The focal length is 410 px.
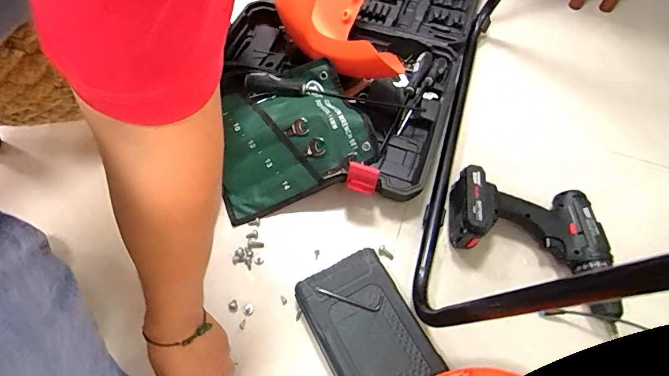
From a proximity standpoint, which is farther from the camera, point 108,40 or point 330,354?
point 330,354

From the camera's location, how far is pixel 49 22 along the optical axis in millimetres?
171

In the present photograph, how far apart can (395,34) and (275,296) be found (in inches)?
20.02

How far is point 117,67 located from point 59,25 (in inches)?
1.02

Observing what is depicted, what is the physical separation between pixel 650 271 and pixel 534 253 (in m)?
0.332

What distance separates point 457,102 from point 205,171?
0.538 meters

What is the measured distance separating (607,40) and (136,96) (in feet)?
3.040

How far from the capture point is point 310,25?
649 millimetres

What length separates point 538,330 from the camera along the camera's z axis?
0.532 meters

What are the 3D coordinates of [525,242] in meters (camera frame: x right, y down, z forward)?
(0.271, 0.077, 0.581)

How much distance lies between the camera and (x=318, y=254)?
57.9 centimetres

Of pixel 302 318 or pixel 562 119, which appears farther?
pixel 562 119

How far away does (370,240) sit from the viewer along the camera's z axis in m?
0.588

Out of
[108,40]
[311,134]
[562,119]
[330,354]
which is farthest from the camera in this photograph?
[562,119]

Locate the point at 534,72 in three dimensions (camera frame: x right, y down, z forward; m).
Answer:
(0.436, -0.251, 0.893)

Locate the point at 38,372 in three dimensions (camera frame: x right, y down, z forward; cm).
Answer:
(-15.2, 9.5, 21.0)

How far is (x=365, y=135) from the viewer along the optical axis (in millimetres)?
580

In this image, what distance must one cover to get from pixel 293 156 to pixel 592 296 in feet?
1.325

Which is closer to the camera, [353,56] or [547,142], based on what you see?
[353,56]

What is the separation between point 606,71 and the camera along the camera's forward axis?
82.4 cm

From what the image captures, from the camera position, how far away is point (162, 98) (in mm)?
203

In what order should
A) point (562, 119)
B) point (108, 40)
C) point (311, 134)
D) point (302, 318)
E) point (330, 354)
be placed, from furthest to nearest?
point (562, 119) > point (311, 134) > point (302, 318) > point (330, 354) > point (108, 40)

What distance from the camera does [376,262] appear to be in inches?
20.96
